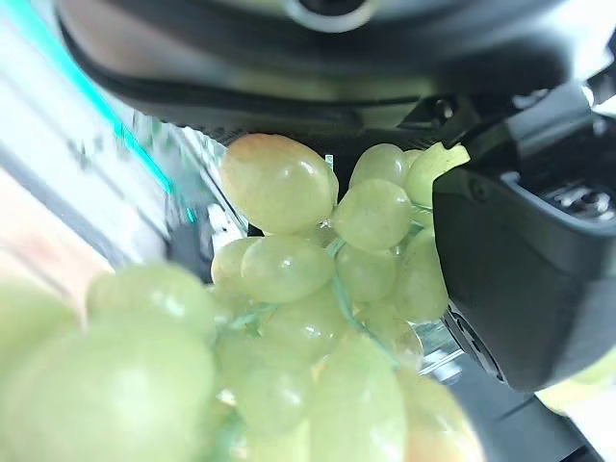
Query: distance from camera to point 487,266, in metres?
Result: 0.065 metres from the camera.
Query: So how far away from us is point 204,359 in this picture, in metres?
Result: It's roughly 0.062 metres from the lens.
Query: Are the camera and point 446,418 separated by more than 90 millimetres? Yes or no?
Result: No.
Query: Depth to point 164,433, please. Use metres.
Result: Looks like 0.054 metres.
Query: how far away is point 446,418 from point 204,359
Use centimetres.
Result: ~5.7 centimetres
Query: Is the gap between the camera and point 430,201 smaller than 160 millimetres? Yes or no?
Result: Yes.
